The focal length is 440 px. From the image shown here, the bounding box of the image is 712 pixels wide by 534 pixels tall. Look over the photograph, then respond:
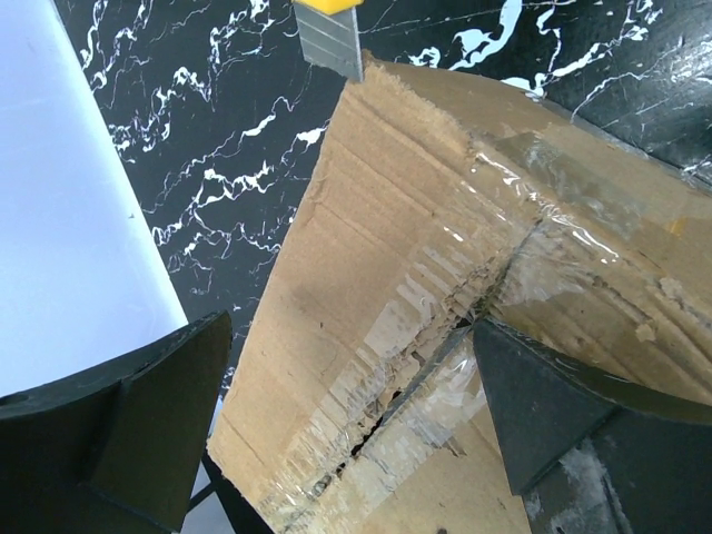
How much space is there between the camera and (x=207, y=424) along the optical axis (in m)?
0.129

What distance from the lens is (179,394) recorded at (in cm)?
10.9

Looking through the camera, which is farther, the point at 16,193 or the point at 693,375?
the point at 16,193

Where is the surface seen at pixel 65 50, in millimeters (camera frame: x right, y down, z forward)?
(-414, -312, 607)

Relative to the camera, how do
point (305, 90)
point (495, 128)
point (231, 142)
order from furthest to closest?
point (231, 142) → point (305, 90) → point (495, 128)

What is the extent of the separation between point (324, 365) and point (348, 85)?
107mm

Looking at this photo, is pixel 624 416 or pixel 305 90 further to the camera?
pixel 305 90

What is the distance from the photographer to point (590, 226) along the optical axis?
0.359ft

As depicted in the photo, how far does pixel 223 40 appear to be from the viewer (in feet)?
1.346

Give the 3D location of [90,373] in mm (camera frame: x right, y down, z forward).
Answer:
(-56, 21, 90)

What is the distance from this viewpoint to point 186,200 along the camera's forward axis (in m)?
0.529

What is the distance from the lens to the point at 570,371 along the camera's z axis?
9.3 centimetres

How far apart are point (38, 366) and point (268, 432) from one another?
0.433 m

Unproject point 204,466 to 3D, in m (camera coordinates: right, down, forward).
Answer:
(-0.195, 0.249, 0.548)

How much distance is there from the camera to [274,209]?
0.435 m

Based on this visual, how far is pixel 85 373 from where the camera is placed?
90mm

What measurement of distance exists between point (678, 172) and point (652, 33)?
73 mm

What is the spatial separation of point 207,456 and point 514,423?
20.90 inches

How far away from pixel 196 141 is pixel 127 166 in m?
0.178

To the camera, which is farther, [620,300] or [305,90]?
[305,90]

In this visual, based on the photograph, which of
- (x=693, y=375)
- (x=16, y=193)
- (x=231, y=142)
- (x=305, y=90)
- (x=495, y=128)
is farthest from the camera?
(x=16, y=193)

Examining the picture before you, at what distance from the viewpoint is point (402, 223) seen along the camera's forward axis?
0.460 ft

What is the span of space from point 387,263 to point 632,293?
7.2 cm
